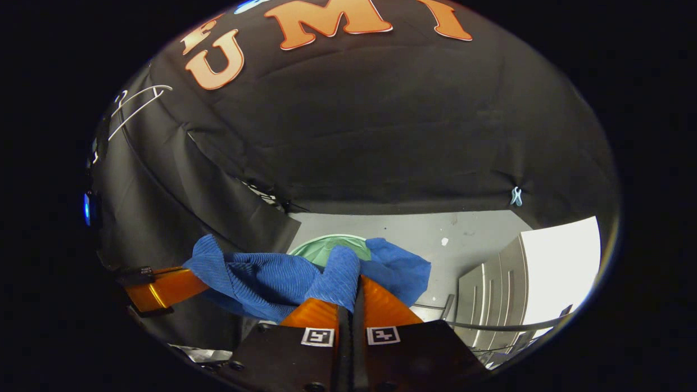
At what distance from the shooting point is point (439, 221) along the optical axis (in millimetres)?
1001

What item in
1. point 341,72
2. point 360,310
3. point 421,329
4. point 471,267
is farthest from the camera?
point 471,267

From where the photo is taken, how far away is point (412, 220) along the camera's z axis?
1.056m

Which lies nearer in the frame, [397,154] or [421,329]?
[421,329]

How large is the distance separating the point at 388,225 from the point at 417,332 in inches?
41.14

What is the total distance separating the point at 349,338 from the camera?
0.219ft

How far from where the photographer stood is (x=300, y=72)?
0.481 meters

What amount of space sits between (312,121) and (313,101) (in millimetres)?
98

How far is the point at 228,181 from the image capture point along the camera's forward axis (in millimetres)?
821

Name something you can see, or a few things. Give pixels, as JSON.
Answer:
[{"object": "white hanger", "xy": [135, 105]}, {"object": "garment", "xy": [267, 277]}, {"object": "small clip", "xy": [515, 194]}, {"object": "grey metal cabinet", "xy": [492, 289]}]

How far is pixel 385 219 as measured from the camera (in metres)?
1.107

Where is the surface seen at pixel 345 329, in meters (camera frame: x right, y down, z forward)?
(-0.001, 0.083, 0.073)

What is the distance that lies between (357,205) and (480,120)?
87.3cm

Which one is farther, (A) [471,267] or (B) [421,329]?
(A) [471,267]

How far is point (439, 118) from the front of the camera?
619 millimetres

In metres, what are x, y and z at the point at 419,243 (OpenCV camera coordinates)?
(0.409, 0.304, 0.946)

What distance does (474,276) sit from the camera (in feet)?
1.722

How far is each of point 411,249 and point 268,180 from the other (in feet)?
3.007
